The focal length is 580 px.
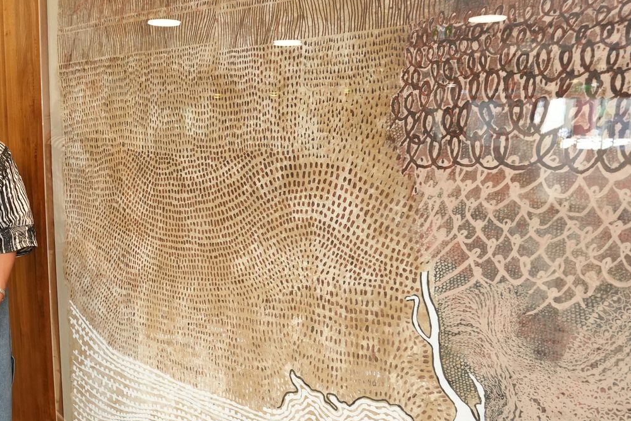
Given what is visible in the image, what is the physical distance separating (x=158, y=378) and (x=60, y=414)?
0.88 metres

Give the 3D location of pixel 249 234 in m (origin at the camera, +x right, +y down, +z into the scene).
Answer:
(-0.21, 0.08, 1.77)

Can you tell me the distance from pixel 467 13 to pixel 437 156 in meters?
0.31

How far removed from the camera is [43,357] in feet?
8.72

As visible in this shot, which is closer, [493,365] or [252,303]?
[493,365]

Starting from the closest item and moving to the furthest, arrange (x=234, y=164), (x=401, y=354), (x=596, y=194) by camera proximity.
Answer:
(x=596, y=194) → (x=401, y=354) → (x=234, y=164)

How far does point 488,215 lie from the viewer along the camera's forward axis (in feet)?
4.50

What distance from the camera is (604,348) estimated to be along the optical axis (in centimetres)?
128

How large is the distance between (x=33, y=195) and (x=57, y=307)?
54 cm

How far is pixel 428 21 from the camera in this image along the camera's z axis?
1429mm

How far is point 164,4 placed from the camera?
192cm

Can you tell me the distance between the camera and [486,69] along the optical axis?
1.37m

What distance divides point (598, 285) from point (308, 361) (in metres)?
0.76

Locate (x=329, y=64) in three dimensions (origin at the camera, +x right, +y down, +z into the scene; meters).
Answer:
(0.02, -0.38, 1.58)

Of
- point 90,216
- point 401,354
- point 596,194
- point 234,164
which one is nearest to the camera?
point 596,194

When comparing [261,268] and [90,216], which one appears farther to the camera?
[90,216]

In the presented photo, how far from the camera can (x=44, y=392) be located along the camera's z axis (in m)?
2.67

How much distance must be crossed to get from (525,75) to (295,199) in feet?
2.11

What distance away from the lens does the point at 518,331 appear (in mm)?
1356

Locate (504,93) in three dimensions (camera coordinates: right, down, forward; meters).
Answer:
(0.39, -0.24, 1.35)

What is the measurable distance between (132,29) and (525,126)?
136 centimetres

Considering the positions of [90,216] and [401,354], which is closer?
[401,354]

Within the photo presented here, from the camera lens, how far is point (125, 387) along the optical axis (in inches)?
86.6
